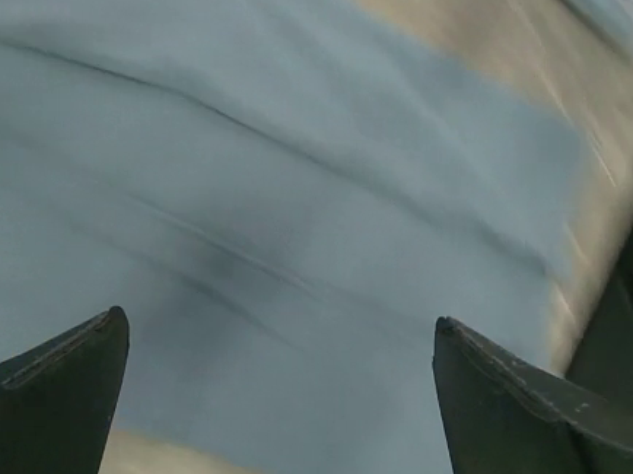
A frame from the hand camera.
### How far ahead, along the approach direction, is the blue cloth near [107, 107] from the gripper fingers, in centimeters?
16.6 centimetres.

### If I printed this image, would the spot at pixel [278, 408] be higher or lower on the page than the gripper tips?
The spot at pixel [278, 408] is lower in the image.

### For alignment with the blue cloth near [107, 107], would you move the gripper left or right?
Left for the blue cloth near [107, 107].

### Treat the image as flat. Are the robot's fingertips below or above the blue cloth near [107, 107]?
The robot's fingertips appear below the blue cloth near [107, 107] in the image.

